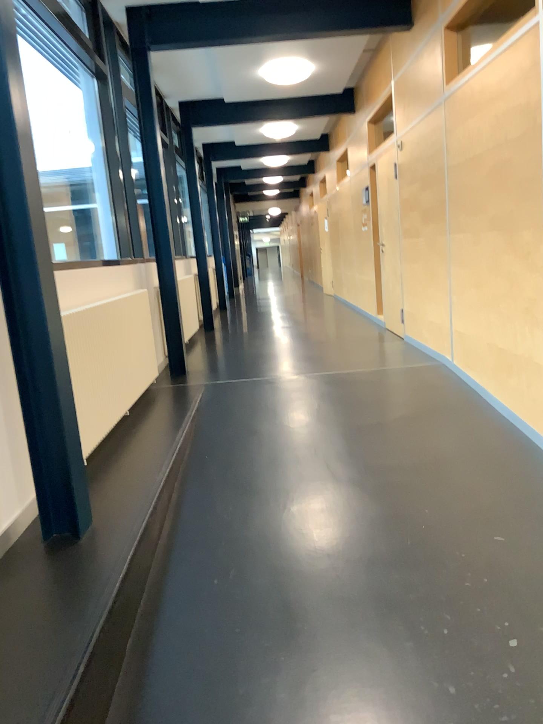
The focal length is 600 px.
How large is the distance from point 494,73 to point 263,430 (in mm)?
2559

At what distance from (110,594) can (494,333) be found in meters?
2.86

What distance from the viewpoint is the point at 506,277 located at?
3.60 metres

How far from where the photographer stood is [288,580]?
2373mm

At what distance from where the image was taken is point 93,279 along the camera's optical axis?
154 inches

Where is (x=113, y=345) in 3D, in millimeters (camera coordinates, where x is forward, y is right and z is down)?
(3768, -988, -57)

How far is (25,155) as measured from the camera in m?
2.31

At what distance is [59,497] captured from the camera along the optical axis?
243 cm

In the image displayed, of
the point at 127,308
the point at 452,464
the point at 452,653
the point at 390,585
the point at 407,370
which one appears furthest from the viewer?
the point at 407,370

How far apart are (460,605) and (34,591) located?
1.48 meters

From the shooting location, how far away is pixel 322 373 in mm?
4934

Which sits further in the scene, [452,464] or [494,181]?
[494,181]

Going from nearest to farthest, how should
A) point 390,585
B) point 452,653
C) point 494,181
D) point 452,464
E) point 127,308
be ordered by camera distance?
point 452,653 < point 390,585 < point 452,464 < point 494,181 < point 127,308

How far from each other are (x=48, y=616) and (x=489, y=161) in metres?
3.39

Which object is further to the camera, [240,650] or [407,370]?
[407,370]

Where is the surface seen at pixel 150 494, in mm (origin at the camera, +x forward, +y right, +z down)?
(2820, -566, 663)

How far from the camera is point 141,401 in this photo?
4398 millimetres

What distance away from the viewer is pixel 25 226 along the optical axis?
2.28 metres

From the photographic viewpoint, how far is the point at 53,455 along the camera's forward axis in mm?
2393

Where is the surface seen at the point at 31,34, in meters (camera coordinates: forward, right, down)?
(3.62, -1.44, -1.93)

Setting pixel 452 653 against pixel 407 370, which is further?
pixel 407 370

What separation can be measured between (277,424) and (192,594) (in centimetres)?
175

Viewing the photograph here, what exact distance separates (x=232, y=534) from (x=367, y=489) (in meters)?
0.75
